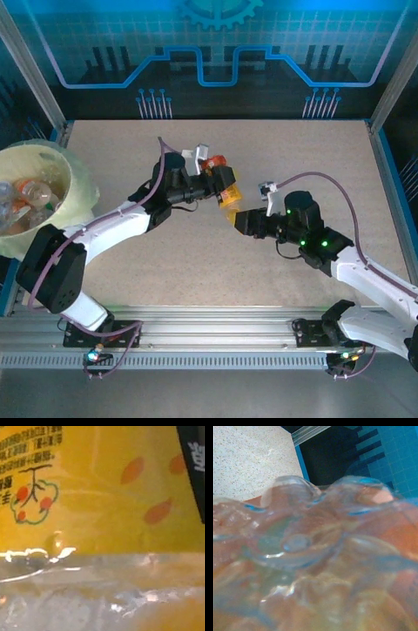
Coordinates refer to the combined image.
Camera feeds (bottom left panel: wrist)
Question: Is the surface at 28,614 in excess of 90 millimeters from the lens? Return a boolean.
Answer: false

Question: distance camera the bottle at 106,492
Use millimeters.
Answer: roughly 70 millimeters

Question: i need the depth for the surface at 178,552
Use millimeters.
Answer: roughly 69 millimeters

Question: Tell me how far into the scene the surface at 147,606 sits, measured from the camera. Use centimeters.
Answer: roughly 6.6 centimeters

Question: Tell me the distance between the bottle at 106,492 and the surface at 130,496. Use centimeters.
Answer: roughly 0.4 centimeters

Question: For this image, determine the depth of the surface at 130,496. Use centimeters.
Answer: roughly 7.0 centimeters

